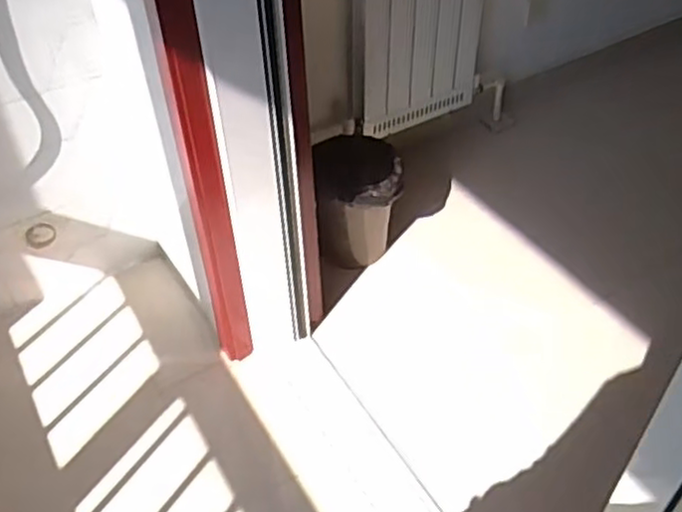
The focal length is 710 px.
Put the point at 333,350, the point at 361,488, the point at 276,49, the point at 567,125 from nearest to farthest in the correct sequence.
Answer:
the point at 276,49 < the point at 361,488 < the point at 333,350 < the point at 567,125

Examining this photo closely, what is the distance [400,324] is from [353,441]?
0.358 meters

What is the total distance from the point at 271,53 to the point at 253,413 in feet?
2.705

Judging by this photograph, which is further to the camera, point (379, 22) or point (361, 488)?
point (379, 22)

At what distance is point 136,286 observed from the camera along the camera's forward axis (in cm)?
188.6

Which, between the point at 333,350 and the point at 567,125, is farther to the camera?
the point at 567,125

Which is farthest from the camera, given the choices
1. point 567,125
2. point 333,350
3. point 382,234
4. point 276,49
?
point 567,125

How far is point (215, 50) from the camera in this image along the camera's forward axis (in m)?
1.151

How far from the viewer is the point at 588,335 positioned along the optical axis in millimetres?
1783

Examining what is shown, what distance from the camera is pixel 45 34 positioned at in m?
1.453

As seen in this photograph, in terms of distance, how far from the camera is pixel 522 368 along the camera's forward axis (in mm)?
1746

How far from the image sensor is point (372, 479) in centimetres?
151.4

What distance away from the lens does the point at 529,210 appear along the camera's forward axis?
260.4 centimetres

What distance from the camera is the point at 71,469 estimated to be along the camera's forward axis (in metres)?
1.513

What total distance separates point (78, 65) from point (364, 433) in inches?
40.45

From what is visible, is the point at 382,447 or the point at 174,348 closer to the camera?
the point at 382,447

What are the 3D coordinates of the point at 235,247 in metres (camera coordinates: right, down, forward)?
(-0.213, -0.018, 1.434)

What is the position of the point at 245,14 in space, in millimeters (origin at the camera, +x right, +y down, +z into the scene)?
(-152, -386, 1136)

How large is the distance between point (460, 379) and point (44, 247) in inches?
41.97

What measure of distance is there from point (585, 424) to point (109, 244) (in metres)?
1.243

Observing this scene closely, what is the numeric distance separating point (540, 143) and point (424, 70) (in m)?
0.719

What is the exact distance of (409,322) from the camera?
6.000ft

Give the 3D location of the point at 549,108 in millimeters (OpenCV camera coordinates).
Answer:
(737, -522, 2525)
